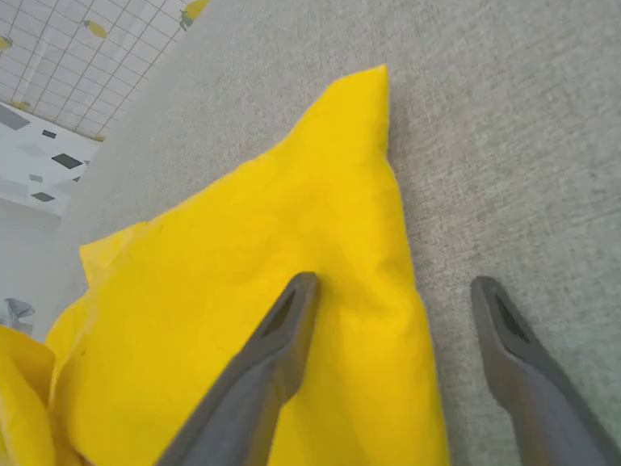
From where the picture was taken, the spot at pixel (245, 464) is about 6.6 cm away.
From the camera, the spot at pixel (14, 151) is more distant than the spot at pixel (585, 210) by 126.4 cm.
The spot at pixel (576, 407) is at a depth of 6.0 cm.
